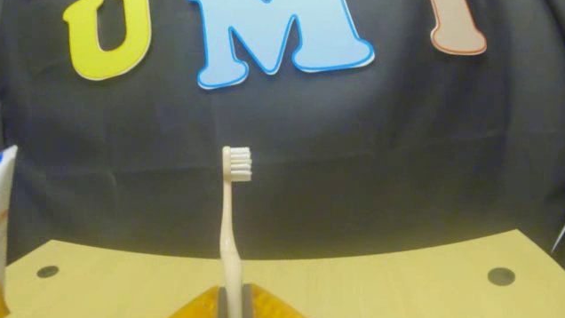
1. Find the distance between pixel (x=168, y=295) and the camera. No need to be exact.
Around 17 inches.
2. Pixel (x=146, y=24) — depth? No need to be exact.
Pixel (x=146, y=24) sits about 23 inches away.
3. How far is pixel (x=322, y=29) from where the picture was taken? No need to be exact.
That's 21 inches.
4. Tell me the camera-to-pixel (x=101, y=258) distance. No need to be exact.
The camera is 21 inches from pixel (x=101, y=258).
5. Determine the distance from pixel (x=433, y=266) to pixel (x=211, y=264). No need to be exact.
roughly 17 inches
